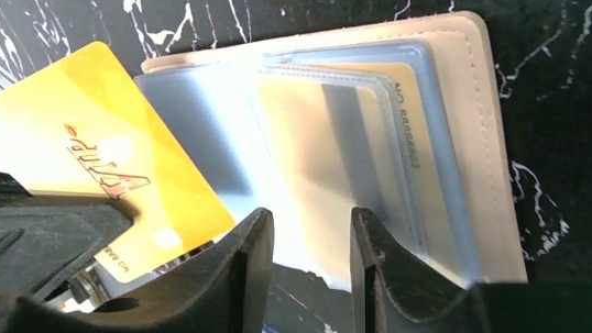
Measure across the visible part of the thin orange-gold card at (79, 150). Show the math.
True size ≈ 8.3 cm
Edges: (26, 78), (162, 263)
Size in pixels = √((162 - 26)² + (263 - 78)²) = 230 px
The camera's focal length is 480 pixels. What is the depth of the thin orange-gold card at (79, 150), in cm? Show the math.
Depth = focal length · true size / size in pixels = 480 · 8.3 / 230 = 17.3 cm
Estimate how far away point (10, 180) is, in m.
0.168
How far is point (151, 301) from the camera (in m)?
0.074
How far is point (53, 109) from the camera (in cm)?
15.4
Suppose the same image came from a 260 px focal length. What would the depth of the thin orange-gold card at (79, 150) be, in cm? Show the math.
Depth = focal length · true size / size in pixels = 260 · 8.3 / 230 = 9.4 cm
